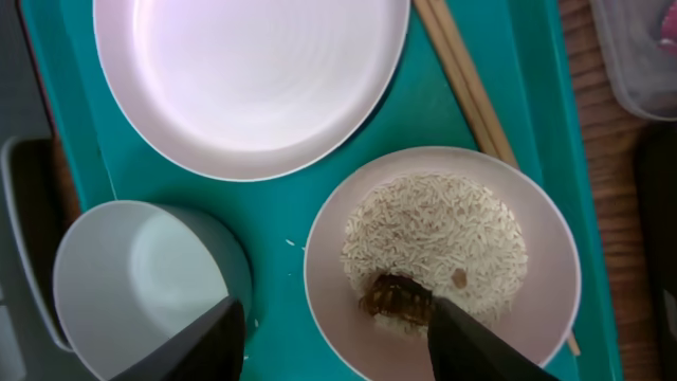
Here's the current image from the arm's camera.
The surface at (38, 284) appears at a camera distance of 22.4 cm.
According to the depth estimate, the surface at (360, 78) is 19.0 cm from the camera.
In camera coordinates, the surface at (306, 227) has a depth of 21.3 cm.
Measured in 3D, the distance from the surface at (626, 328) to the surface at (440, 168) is 13.1 cm.
